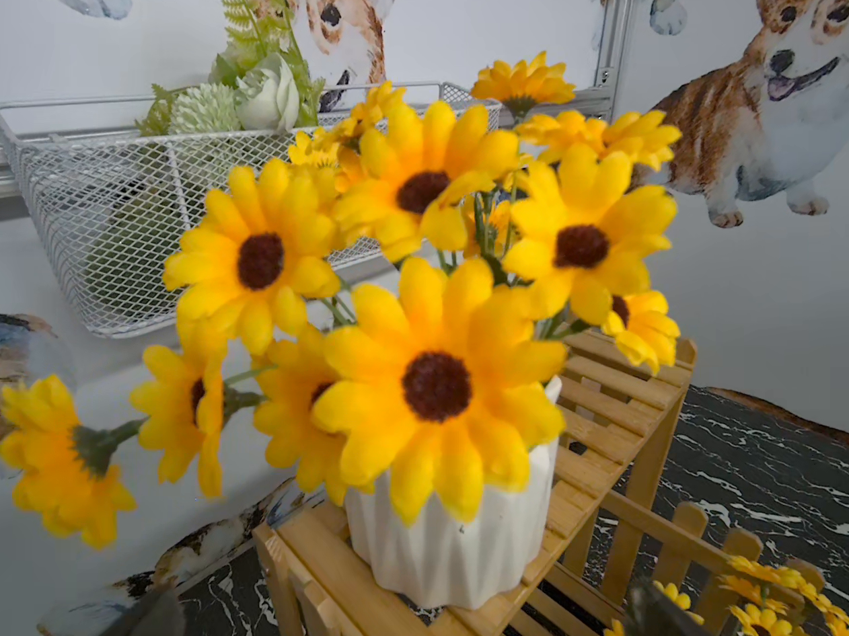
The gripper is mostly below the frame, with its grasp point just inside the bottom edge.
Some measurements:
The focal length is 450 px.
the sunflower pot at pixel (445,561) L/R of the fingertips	right
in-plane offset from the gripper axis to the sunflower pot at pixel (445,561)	14 mm right and 52 mm down
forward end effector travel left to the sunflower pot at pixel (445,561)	54 mm
